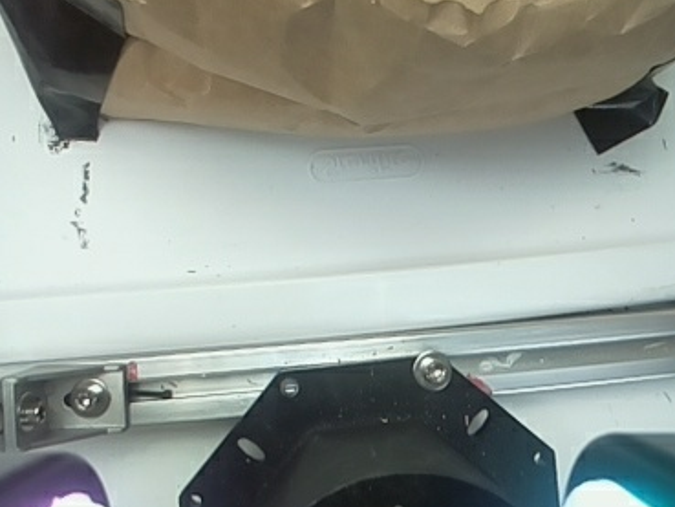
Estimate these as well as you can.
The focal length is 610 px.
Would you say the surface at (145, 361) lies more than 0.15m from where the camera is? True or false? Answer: True
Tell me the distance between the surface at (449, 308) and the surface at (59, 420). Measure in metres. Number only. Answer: 0.146
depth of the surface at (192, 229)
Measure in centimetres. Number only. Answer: 22.4
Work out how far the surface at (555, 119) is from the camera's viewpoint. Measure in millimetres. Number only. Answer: 241
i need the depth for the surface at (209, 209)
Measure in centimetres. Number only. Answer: 22.6
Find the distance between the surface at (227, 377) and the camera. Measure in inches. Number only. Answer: 8.7
